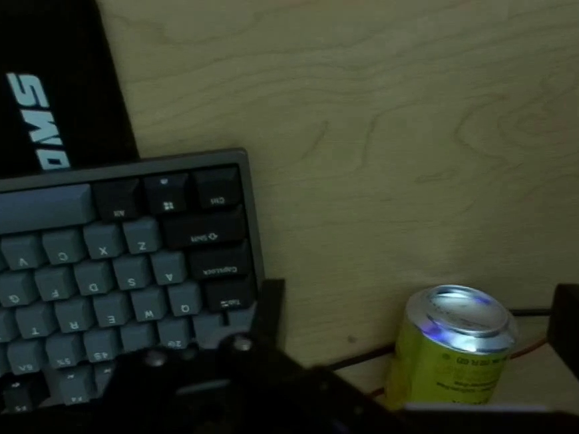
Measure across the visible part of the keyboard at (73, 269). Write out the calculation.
Actual size ≈ 13.1 cm
Endpoints: (61, 172), (91, 400)
Size in pixels = √((91 − 61)² + (400 − 172)²) = 230 px
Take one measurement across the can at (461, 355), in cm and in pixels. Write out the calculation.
Actual size ≈ 6.3 cm
Endpoints: (396, 339), (503, 365)
Size in pixels = √((503 − 396)² + (365 − 339)²) = 110 px
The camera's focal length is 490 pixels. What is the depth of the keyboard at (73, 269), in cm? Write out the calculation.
Depth = focal length × actual size / size in pixels = 490 × 13.1 / 230 = 27.9 cm
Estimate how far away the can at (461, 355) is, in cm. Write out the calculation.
Depth = focal length × actual size / size in pixels = 490 × 6.3 / 110 = 28.1 cm
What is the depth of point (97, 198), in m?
0.25
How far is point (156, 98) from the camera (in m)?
0.26
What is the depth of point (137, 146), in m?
0.26
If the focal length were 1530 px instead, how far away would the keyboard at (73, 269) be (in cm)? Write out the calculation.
Depth = focal length × actual size / size in pixels = 1530 × 13.1 / 230 = 87.1 cm
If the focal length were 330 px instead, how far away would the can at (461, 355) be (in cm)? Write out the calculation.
Depth = focal length × actual size / size in pixels = 330 × 6.3 / 110 = 18.9 cm
